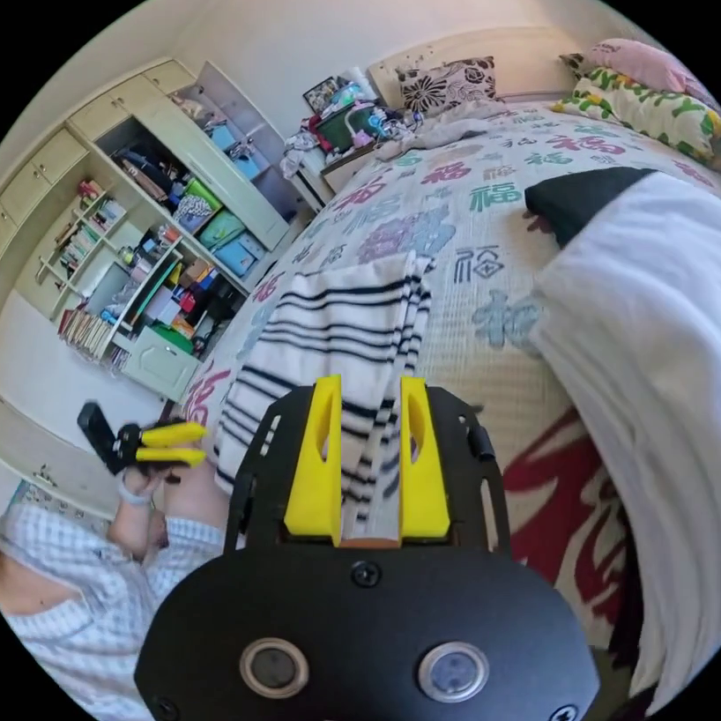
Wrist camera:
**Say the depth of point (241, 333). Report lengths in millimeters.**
565

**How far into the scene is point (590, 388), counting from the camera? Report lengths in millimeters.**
95

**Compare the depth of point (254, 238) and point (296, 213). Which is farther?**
point (296, 213)

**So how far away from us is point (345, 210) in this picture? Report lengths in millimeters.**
676

